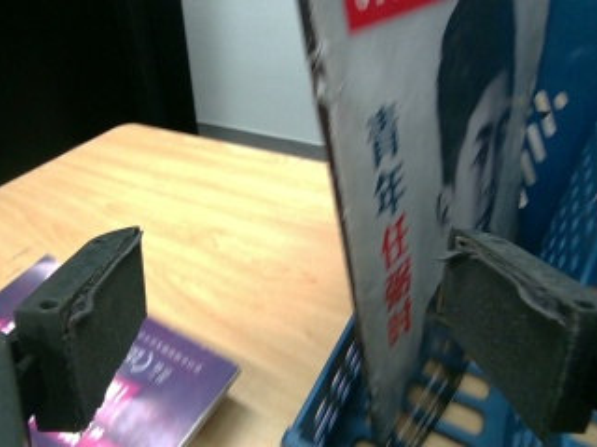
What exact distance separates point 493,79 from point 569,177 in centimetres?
13.0

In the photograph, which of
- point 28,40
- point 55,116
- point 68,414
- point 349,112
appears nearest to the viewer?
point 68,414

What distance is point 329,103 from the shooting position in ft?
0.362

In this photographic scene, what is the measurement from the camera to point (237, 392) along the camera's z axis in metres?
0.256

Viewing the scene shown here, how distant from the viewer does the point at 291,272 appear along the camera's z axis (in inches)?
13.46

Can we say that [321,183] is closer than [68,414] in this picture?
No

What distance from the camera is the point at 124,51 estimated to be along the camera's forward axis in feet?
4.723

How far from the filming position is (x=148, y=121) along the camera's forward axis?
1582mm

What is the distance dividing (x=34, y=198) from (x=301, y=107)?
129.8cm

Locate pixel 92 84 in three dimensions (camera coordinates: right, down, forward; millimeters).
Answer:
(-814, -550, 1519)

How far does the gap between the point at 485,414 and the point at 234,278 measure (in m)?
0.197

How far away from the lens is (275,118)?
170.9cm

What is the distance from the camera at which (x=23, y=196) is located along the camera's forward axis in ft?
1.472

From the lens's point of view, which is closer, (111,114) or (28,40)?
(28,40)

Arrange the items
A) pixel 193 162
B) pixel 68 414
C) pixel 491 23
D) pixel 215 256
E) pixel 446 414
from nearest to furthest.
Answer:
pixel 68 414
pixel 491 23
pixel 446 414
pixel 215 256
pixel 193 162

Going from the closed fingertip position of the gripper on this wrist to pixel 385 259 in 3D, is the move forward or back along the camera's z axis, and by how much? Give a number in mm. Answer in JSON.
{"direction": "forward", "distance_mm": 35}

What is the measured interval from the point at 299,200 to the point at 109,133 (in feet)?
1.136

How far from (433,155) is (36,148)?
1.641 meters

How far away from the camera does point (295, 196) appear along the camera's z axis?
43.4 cm

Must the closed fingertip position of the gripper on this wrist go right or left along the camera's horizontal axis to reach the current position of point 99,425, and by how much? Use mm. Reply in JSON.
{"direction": "left", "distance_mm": 103}

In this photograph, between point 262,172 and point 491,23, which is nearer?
point 491,23

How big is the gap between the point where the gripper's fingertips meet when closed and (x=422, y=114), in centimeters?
7.5

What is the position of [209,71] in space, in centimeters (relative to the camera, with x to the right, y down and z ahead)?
(-38.5, -65.7, 171.6)

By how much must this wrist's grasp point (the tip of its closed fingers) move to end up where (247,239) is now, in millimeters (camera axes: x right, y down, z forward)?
(-46, 8, 265)

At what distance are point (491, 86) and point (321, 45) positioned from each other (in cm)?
13.4

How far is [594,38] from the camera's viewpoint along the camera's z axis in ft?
0.815

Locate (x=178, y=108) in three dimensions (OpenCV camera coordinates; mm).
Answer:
(-489, -466, 1599)
